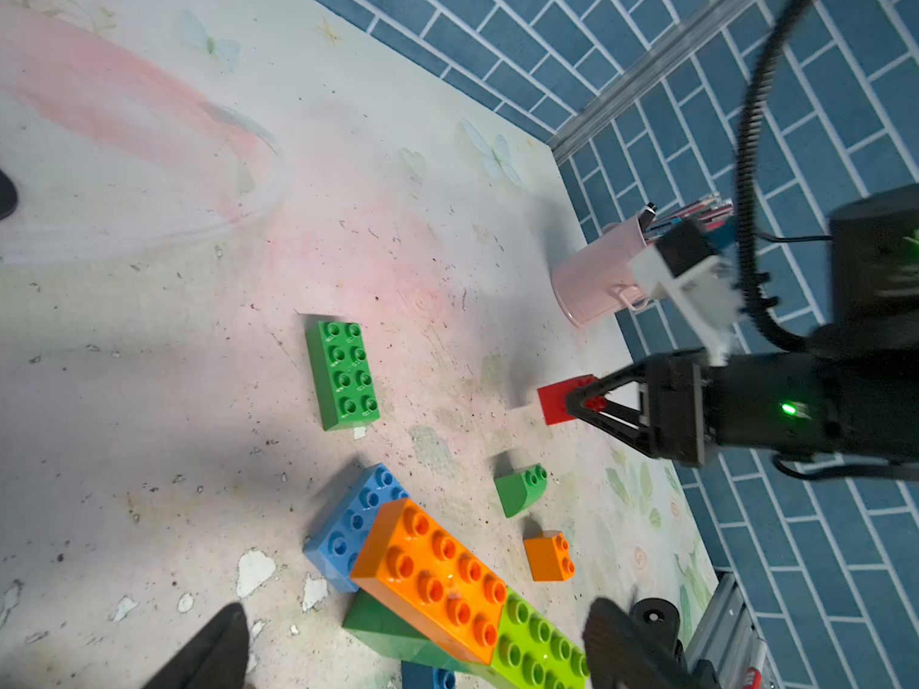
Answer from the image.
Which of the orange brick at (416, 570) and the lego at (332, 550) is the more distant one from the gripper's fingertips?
the lego
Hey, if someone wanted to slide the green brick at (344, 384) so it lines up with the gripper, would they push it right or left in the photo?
right
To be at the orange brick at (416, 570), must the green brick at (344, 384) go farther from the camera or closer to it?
closer
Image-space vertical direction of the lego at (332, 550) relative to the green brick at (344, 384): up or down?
down
